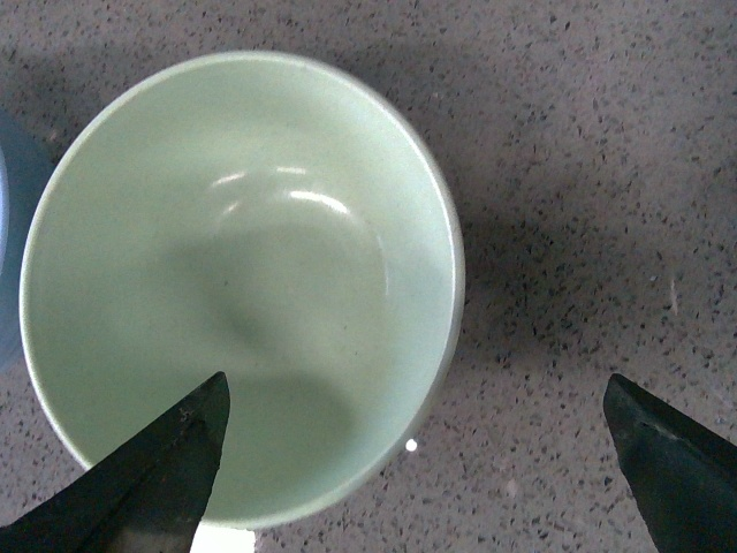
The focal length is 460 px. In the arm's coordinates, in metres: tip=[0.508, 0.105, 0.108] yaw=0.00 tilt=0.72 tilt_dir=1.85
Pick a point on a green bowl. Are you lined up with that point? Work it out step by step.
Green bowl: at (249, 221)
Where the gripper would land if lowered vertically: (412, 381)
Gap right in the image ≈ -0.071 m
Gap up in the image ≈ 0.058 m
Image right, in the arm's axes = (cos(yaw), sin(yaw)) = (cos(0.00), sin(0.00)) = (1.000, 0.000)
Image up, in the arm's axes = (-sin(yaw), cos(yaw)) = (0.000, 1.000)
Move = gap right × image right + gap up × image up = -0.071 × (1.000, 0.000) + 0.058 × (0.000, 1.000) = (-0.071, 0.058) m
Goal = tip + move = (0.508, 0.105) + (-0.071, 0.058) = (0.437, 0.163) m
Length of the move = √((-0.071)² + 0.058²) = 0.092 m
Lined up (within 0.02 m)? 0.092 ≥ 0.02, so no
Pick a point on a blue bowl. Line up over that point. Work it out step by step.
Blue bowl: at (27, 167)
Where the gripper would land if lowered vertically: (412, 381)
Gap right in the image ≈ -0.134 m
Gap up in the image ≈ 0.068 m
Image right, in the arm's axes = (cos(yaw), sin(yaw)) = (cos(0.00), sin(0.00)) = (1.000, 0.000)
Image up, in the arm's axes = (-sin(yaw), cos(yaw)) = (0.000, 1.000)
Move = gap right × image right + gap up × image up = -0.134 × (1.000, 0.000) + 0.068 × (0.000, 1.000) = (-0.134, 0.068) m
Goal = tip + move = (0.508, 0.105) + (-0.134, 0.068) = (0.374, 0.173) m
Length of the move = √((-0.134)² + 0.068²) = 0.150 m
Lined up before the move (within 0.02 m)? 0.150 ≥ 0.02, so no
